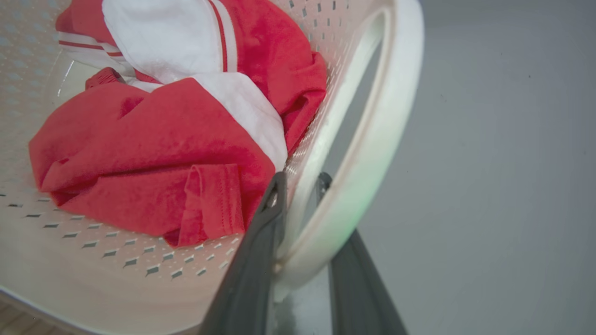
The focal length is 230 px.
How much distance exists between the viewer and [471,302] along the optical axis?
25.0 cm

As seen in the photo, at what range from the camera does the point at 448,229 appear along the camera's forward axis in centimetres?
24.8

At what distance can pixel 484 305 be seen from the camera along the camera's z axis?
0.250m

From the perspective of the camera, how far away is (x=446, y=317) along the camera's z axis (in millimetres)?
249

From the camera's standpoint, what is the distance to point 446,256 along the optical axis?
249 millimetres

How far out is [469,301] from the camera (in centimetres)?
25.1

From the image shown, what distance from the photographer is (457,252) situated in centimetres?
24.9

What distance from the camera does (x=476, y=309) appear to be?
250 millimetres

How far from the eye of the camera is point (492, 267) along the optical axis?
0.818ft

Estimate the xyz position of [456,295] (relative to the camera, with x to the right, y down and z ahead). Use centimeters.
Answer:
(18.1, 14.9, 25.1)
